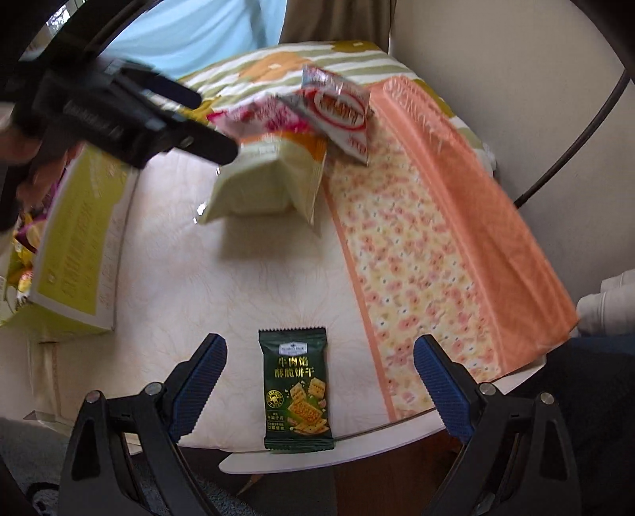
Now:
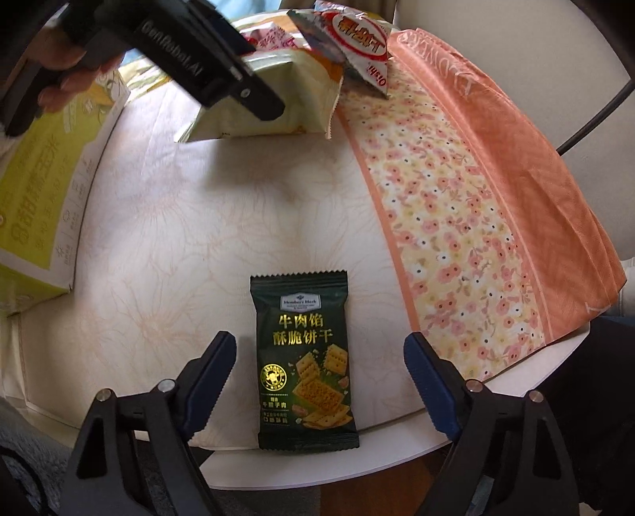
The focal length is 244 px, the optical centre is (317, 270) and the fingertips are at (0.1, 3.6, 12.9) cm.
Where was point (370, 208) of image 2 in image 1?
[345, 275]
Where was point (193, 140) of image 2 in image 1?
[208, 219]
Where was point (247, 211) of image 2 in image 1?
[254, 280]
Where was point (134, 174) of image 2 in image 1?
[161, 237]
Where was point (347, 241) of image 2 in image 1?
[327, 303]
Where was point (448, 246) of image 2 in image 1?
[409, 301]
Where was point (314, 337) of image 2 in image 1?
[302, 372]
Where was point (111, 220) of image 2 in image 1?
[146, 276]
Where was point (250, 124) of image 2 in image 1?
[251, 206]
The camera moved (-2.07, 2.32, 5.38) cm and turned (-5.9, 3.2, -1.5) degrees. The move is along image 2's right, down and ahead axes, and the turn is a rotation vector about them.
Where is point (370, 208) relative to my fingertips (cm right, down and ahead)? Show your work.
Same point in image 1: (345, 275)
Lens distortion: too large to triangulate
Estimated depth ≈ 14.7 cm
Right of the camera ≈ 3.3 cm
Down from the camera ≈ -3.9 cm
Offset = (right, down, depth) − fingertips = (3.3, -3.9, 14.7) − (0.1, 3.6, 12.9) = (3.2, -7.5, 1.8) cm
Would closing now pinch that exact spot? no
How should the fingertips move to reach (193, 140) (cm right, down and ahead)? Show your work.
Same point in image 1: (208, 219)
Lens distortion: too large to triangulate
Estimated depth ≈ 14.2 cm
Right of the camera ≈ -9.0 cm
Down from the camera ≈ -9.5 cm
Offset = (right, down, depth) − fingertips = (-9.0, -9.5, 14.2) − (0.1, 3.6, 12.9) = (-9.1, -13.1, 1.3) cm
Would closing now pinch that exact spot? no
